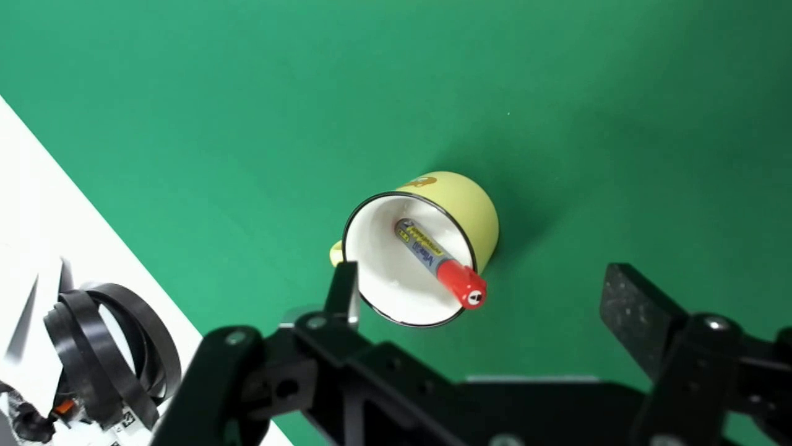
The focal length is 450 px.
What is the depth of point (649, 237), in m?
0.311
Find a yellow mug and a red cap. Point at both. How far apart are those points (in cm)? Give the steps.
Yellow mug: at (441, 199), depth ≈ 28.8 cm
Red cap: at (458, 276), depth ≈ 27.1 cm
Difference across the image ≈ 4.8 cm
Depth difference = 28.8 - 27.1 = 1.7 cm
Distance = √(difference across the image² + depth difference²) = √(4.8² + 1.7²) = 5.1 cm
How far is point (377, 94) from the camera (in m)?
0.362
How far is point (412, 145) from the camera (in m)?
0.364
